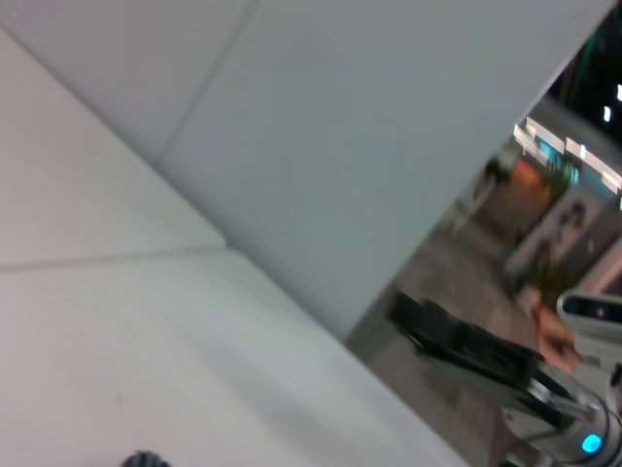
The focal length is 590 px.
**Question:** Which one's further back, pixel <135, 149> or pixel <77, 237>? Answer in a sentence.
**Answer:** Ranking pixel <135, 149> and pixel <77, 237> by depth, the farther comes out as pixel <135, 149>.

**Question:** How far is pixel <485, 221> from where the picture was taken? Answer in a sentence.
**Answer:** The estimated depth of pixel <485, 221> from the camera is 265.3 in.

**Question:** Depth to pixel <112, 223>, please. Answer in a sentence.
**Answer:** The z-distance from the camera to pixel <112, 223> is 25.7 in.

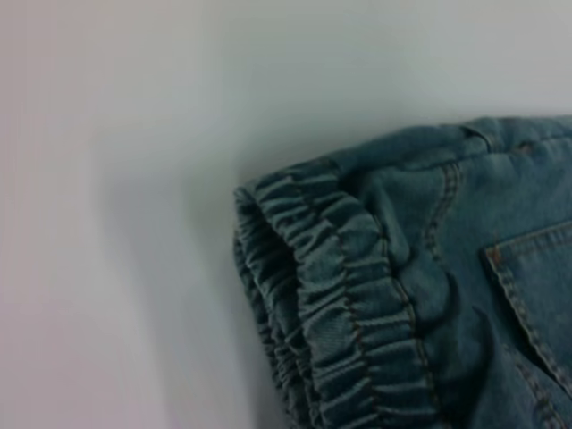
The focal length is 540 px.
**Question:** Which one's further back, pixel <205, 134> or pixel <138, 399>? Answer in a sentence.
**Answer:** Ranking pixel <205, 134> and pixel <138, 399> by depth, the farther comes out as pixel <205, 134>.

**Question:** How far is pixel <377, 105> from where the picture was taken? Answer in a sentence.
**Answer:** The estimated depth of pixel <377, 105> from the camera is 11.0 in.

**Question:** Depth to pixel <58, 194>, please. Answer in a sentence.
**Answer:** The z-distance from the camera to pixel <58, 194> is 7.7 in.

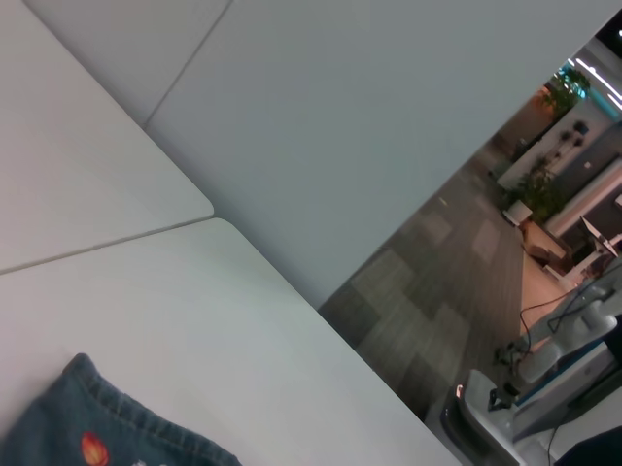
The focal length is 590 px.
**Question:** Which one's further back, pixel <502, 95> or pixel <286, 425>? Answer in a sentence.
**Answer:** Ranking pixel <502, 95> and pixel <286, 425> by depth, the farther comes out as pixel <502, 95>.

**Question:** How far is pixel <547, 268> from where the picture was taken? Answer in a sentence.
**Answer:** The estimated depth of pixel <547, 268> from the camera is 234.1 in.

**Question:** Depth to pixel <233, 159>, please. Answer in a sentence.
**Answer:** The z-distance from the camera to pixel <233, 159> is 33.4 in.

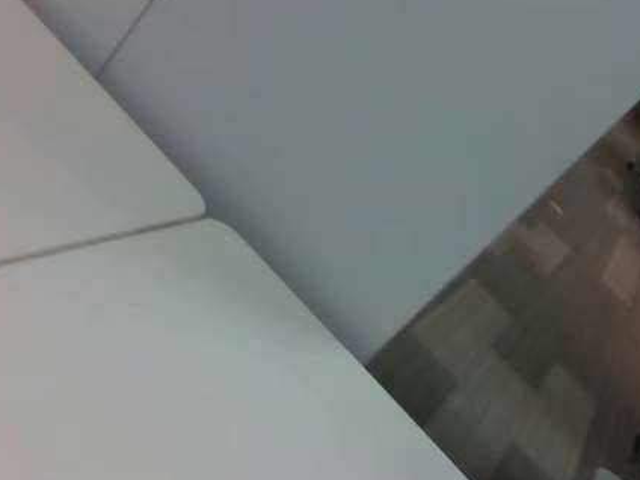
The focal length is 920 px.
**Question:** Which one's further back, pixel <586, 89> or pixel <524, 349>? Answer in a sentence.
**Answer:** Ranking pixel <586, 89> and pixel <524, 349> by depth, the farther comes out as pixel <524, 349>.

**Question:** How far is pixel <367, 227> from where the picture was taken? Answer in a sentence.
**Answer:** The estimated depth of pixel <367, 227> from the camera is 32.1 in.

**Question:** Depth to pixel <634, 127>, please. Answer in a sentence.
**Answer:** The z-distance from the camera to pixel <634, 127> is 278.3 in.

